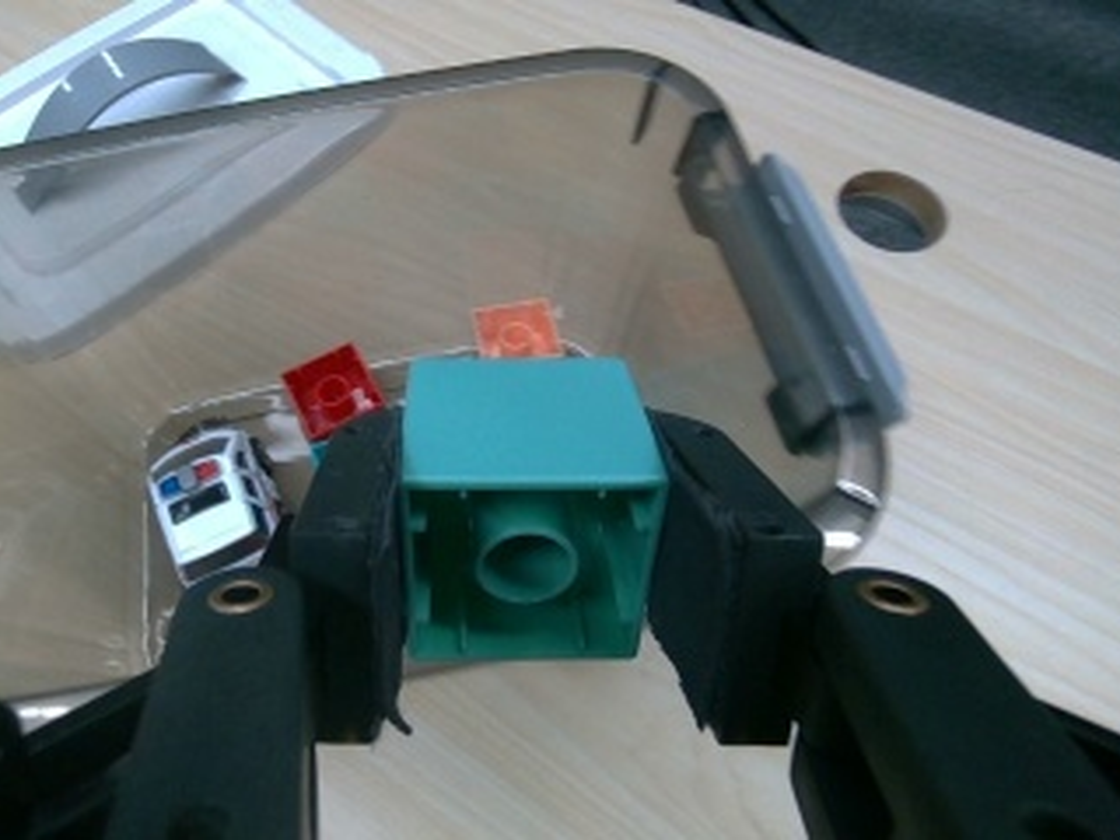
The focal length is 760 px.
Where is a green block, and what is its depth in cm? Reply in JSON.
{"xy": [533, 467], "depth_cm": 9.4}
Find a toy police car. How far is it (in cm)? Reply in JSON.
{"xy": [215, 491], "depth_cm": 25.9}
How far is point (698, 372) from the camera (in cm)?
23.5
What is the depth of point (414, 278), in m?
0.291
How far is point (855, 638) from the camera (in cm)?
6.5
